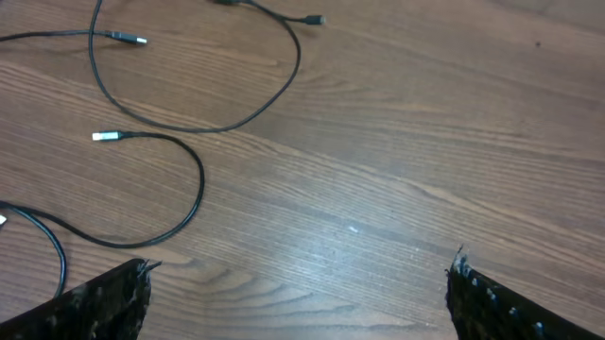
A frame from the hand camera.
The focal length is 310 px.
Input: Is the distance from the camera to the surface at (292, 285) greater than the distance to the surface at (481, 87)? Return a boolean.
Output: false
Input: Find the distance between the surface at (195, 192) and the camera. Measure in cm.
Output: 36
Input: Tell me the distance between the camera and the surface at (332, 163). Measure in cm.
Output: 39
